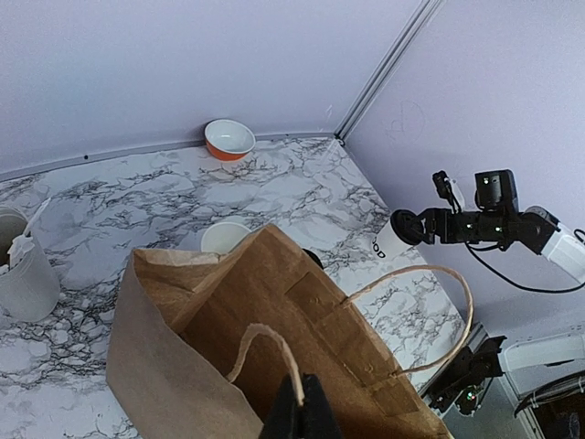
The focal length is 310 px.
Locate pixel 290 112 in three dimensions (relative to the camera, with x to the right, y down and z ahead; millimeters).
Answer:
(-21, -305, 795)

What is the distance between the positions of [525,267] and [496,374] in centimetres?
28.7

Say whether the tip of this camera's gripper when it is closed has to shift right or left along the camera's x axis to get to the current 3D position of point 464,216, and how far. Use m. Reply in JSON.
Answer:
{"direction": "right", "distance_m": 0.300}

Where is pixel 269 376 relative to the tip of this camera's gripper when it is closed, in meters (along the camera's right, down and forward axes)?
(-0.031, 0.105, 0.205)

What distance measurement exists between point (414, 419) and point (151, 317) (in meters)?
0.22

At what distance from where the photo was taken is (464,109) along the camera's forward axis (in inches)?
26.17

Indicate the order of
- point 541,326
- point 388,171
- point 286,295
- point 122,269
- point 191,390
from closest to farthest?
point 191,390 < point 286,295 < point 122,269 < point 541,326 < point 388,171

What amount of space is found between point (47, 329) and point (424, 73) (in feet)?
3.26

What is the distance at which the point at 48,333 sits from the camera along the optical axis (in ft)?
1.11

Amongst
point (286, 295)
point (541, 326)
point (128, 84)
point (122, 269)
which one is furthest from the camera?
point (541, 326)

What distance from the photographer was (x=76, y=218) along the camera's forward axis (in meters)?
0.46

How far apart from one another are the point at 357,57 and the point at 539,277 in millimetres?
731

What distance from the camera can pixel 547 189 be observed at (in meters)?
0.54

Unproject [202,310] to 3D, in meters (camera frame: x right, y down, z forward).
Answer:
(-0.105, 0.093, 0.319)

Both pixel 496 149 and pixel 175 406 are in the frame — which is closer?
pixel 175 406

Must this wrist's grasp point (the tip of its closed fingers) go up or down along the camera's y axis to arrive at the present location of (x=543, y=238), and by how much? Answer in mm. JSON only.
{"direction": "up", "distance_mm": 33}

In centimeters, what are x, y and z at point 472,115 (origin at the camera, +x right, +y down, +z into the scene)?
(43.3, -27.3, 65.4)

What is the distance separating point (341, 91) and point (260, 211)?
0.45 meters

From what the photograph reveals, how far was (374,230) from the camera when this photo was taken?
760 mm

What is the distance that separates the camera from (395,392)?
22.2 cm

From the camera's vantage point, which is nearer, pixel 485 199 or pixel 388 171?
pixel 485 199

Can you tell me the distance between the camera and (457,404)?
551 mm

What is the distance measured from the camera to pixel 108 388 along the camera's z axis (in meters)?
0.34

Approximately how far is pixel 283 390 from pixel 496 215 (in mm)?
507

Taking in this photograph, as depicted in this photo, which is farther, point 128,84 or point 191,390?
point 128,84

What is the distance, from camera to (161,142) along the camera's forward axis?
0.65 meters

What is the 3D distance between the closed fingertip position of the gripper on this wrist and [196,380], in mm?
86
